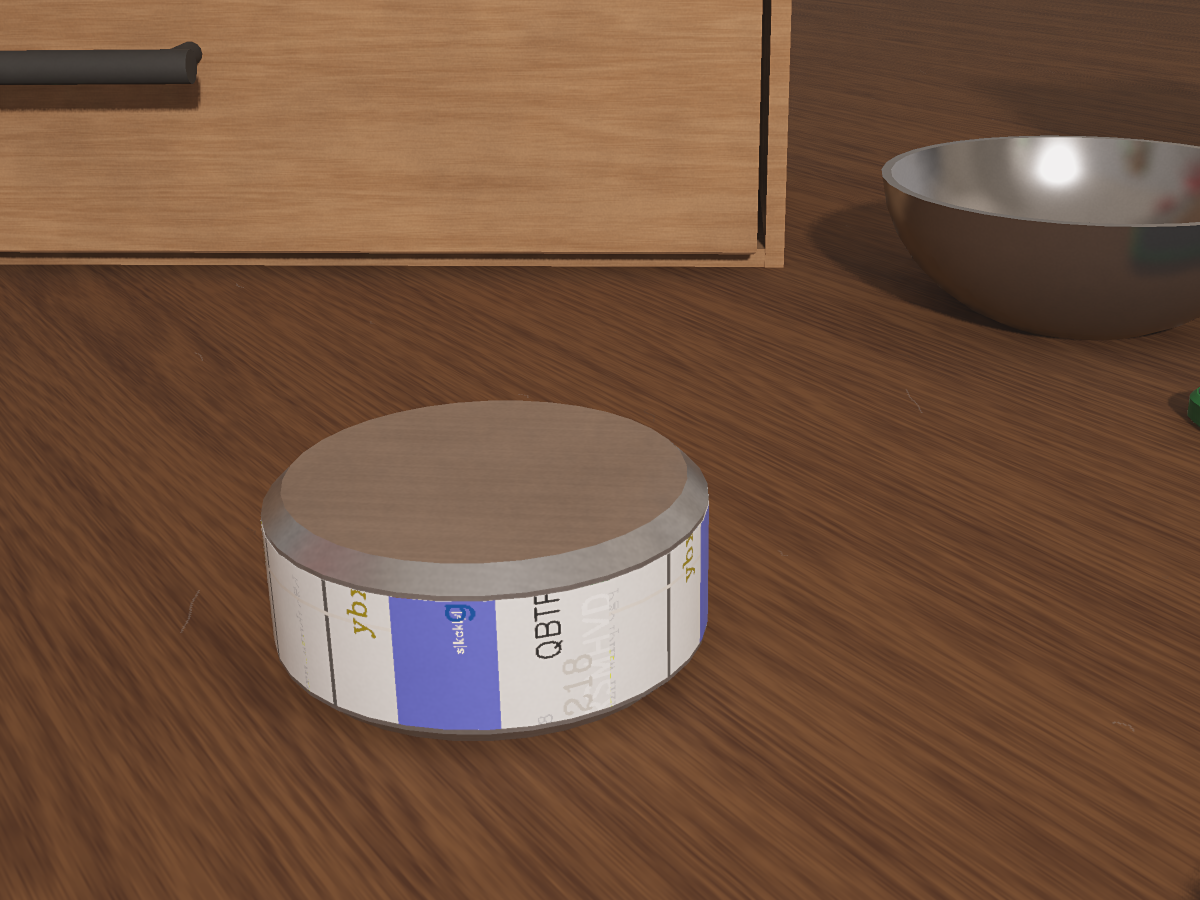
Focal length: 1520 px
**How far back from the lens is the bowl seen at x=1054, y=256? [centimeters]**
42.4 cm.

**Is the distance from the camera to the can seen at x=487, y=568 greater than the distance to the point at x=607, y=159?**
No.

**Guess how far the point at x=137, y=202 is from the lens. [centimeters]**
54.0 cm.

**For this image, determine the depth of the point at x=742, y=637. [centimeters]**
30.0 cm.

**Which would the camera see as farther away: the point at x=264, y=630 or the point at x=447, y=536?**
The point at x=264, y=630.

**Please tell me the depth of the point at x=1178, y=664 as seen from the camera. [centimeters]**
28.8 cm.

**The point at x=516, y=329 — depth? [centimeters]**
48.3 cm.

